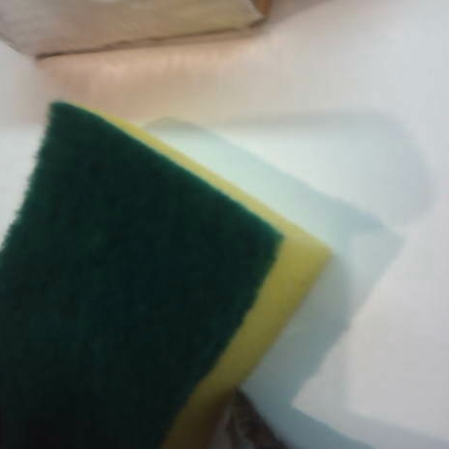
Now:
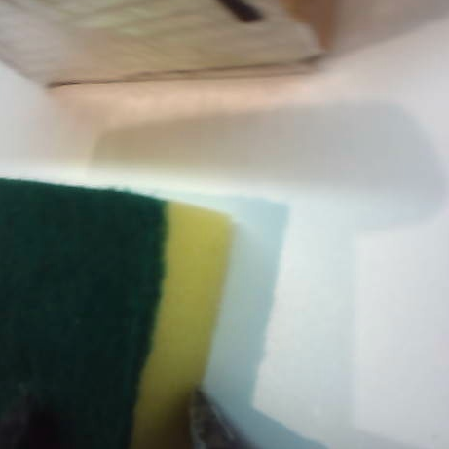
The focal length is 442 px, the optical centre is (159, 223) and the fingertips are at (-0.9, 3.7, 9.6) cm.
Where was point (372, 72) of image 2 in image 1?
[302, 35]
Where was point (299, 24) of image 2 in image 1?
out of view
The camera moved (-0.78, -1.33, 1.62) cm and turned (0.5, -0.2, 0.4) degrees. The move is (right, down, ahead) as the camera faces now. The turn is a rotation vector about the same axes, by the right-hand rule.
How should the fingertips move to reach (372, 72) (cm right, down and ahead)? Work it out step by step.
Same point in image 1: (302, 35)
Lens distortion: small
Corrected for the turn = (302, 35) rotated by (-0.5, 0.2, -0.4) degrees = (302, 38)
Parallax in x = 302 - 372 = -70 px
Pixels from centre = 302 - 159 = 143 px
Depth = (focal length * move right - pixels from centre * move ahead) / parallax = (442 * (-0.78) - 143 * 1.62) / (-70) = (-344.76 - 231.66) / (-70) = -576.42 / (-70) = 8.2 cm
Right of the camera = (x - centre x) * depth / focal length = (372 - 159) * 8.2 / 442 = 4.0 cm
Down from the camera = (y - centre y) * depth / focal length = (72 - 223) * 8.2 / 442 = -2.8 cm
Offset = (right, down, depth) - fingertips = (4.0, -2.8, 8.2) - (-0.9, 3.7, 9.6) = (4.9, -6.5, -1.4) cm
Between the fingers? no
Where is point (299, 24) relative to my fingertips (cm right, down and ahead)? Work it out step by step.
Same point in image 1: out of view, so can't triangulate
Depth ≈ 7.7 cm
Right of the camera = (x - centre x) * depth / focal length = (299 - 159) * 7.7 / 442 = 2.4 cm
Down from the camera = (y - centre y) * depth / focal length = (24 - 223) * 7.7 / 442 = -3.5 cm
Offset = (right, down, depth) - fingertips = (2.4, -3.5, 7.7) - (-0.9, 3.7, 9.6) = (3.3, -7.2, -1.9) cm
Between the fingers? no
